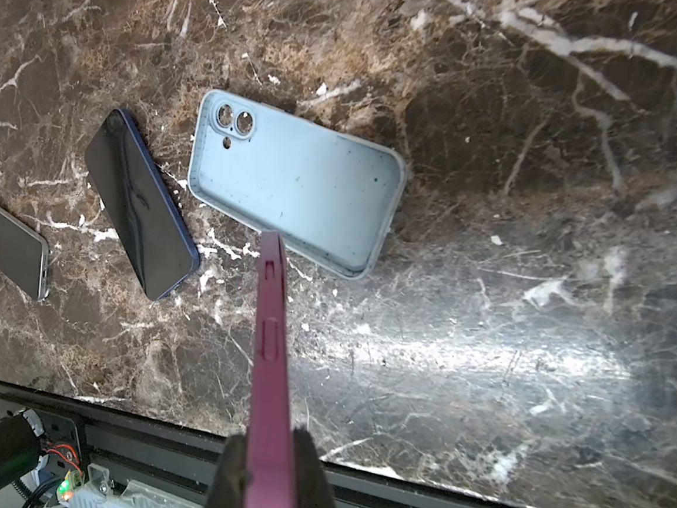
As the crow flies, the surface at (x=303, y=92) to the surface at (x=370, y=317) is 135 mm.
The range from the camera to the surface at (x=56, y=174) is 359 mm.
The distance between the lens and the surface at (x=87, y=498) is 408 mm.
